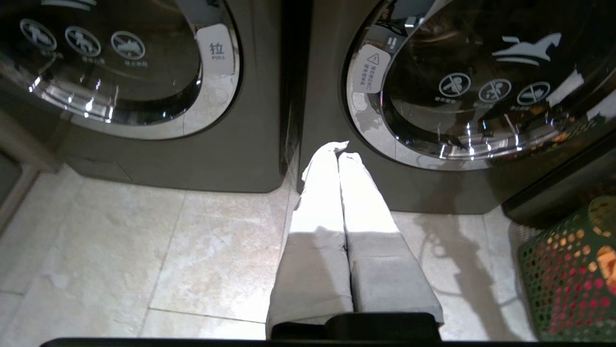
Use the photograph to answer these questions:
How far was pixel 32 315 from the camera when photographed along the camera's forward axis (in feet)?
2.844

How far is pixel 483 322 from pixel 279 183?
0.747m

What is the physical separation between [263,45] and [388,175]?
482 mm

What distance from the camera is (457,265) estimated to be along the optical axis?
989 millimetres

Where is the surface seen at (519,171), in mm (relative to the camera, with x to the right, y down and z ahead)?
(560, -8, 818)

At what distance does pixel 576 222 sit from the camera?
30.61 inches

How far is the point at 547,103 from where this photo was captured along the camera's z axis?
0.600 metres

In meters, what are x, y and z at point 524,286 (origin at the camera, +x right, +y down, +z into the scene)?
(0.670, 0.345, 0.955)

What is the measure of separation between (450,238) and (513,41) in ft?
2.290

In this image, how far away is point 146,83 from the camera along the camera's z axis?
2.132ft

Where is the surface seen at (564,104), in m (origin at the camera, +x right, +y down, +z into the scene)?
(0.497, -0.135, 0.599)

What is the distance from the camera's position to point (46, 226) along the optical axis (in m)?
0.997

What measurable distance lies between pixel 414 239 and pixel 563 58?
653 mm

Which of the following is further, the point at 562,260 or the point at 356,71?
the point at 562,260

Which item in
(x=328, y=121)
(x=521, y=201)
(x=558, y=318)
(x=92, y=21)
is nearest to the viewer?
(x=92, y=21)

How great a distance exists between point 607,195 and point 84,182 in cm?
159.8

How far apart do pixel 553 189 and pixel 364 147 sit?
0.593 meters

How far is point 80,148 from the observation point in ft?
2.898

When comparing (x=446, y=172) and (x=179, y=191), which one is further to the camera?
(x=179, y=191)

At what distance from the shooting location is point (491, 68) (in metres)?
0.539

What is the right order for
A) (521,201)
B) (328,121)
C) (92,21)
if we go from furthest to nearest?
1. (521,201)
2. (328,121)
3. (92,21)

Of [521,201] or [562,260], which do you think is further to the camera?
[521,201]

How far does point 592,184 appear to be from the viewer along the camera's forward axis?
82.2 cm
